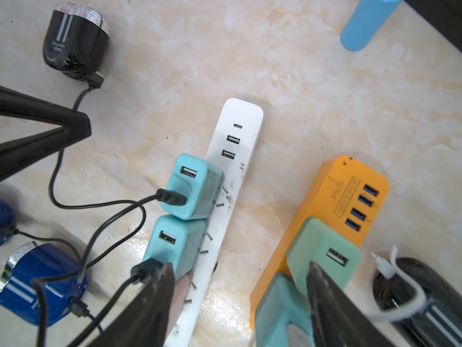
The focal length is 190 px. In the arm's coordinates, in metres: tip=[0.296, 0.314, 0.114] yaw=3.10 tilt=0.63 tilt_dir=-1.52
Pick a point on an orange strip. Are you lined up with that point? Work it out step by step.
Orange strip: pixel (329, 204)
Spot straight below the gripper: (247, 237)
Error right in the picture: about 0.071 m
Error up in the picture: about 0.032 m
Picture right, in the arm's axes = (cos(yaw), sin(yaw)) = (cos(3.10), sin(3.10)) = (-0.999, 0.042)
Picture up, in the arm's axes = (-sin(yaw), cos(yaw)) = (-0.042, -0.999)
Move = error right * picture right + error up * picture up = 0.071 * (-0.999, 0.042) + 0.032 * (-0.042, -0.999) = (-0.072, -0.029) m
Goal = tip + move = (0.296, 0.314) + (-0.072, -0.029) = (0.224, 0.285) m
Distance to move = sqrt((-0.072)^2 + (-0.029)^2) = 0.078 m
Lined up (within 0.02 m)? 0.078 >= 0.02, so no
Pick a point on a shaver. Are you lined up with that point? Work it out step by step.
Shaver: pixel (74, 42)
Spot straight below the gripper: (247, 237)
Error right in the picture: about -0.177 m
Error up in the picture: about 0.181 m
Picture right, in the arm's axes = (cos(yaw), sin(yaw)) = (cos(3.10), sin(3.10)) = (-0.999, 0.042)
Picture up, in the arm's axes = (-sin(yaw), cos(yaw)) = (-0.042, -0.999)
Move = error right * picture right + error up * picture up = -0.177 * (-0.999, 0.042) + 0.181 * (-0.042, -0.999) = (0.169, -0.188) m
Goal = tip + move = (0.296, 0.314) + (0.169, -0.188) = (0.465, 0.126) m
Distance to move = sqrt(0.169^2 + (-0.188)^2) = 0.253 m
Lined up (within 0.02 m)? 0.253 >= 0.02, so no
